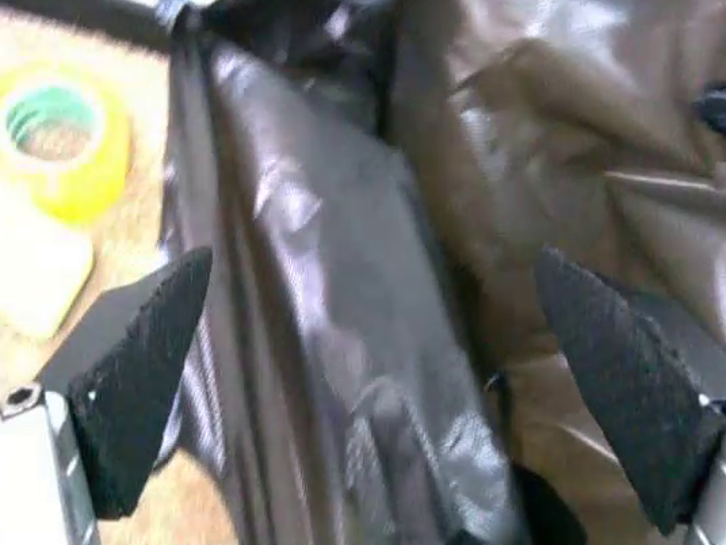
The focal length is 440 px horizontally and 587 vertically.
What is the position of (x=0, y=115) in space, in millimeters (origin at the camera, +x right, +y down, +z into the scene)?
(-329, -107, 376)

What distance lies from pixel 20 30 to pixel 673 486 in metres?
0.616

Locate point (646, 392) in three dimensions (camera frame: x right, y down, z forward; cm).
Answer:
(5.2, 1.7, 8.3)

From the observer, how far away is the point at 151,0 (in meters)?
0.464

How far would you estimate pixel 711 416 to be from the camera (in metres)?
0.071

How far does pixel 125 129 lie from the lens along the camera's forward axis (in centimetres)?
42.5

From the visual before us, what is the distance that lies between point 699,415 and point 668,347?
11 millimetres

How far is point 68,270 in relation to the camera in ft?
1.199

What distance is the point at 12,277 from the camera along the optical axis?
1.133ft

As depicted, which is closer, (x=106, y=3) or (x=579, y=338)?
(x=579, y=338)

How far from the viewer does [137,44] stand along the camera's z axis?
1.617ft

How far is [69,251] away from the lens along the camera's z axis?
37.0cm

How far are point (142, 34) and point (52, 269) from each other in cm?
24.0

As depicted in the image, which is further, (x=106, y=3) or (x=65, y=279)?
(x=106, y=3)

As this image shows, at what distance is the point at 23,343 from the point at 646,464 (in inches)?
17.06

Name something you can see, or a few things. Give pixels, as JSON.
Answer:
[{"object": "bag", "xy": [356, 345]}]

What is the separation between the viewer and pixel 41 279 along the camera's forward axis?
35.4cm

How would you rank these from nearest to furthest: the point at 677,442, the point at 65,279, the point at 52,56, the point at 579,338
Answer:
the point at 677,442, the point at 579,338, the point at 65,279, the point at 52,56
